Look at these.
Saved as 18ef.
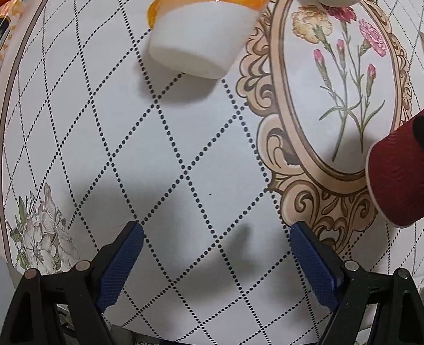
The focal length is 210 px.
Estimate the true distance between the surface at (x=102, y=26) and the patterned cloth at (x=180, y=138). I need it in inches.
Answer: 8.0
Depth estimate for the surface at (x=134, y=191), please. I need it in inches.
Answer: 8.6
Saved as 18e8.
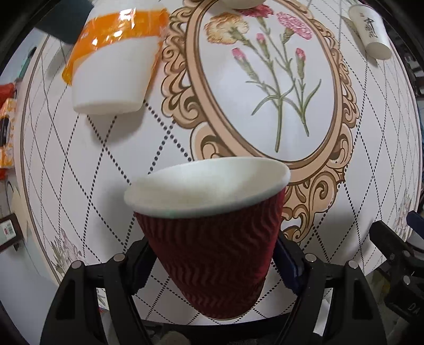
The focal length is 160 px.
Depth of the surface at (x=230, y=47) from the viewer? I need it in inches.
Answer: 5.9
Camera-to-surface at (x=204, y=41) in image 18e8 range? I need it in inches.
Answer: 5.9
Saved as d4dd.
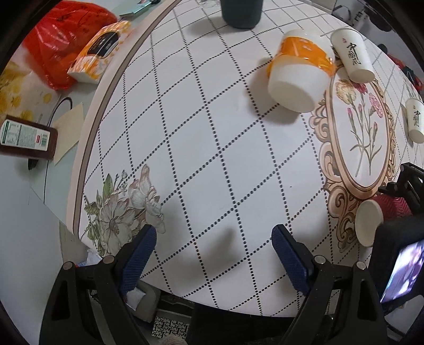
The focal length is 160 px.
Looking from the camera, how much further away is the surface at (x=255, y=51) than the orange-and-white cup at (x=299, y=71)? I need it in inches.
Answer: 3.5
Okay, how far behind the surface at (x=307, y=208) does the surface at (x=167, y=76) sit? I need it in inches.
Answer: 1.3
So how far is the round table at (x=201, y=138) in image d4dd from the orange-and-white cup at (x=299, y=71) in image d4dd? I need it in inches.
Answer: 6.9
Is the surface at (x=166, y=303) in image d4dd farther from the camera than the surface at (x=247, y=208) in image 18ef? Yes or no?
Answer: Yes.
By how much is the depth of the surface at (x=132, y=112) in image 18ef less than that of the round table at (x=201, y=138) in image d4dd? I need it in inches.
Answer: 1.3
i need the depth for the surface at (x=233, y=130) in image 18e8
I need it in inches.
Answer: 6.6
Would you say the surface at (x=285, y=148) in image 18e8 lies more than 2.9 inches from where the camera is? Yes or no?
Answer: Yes.
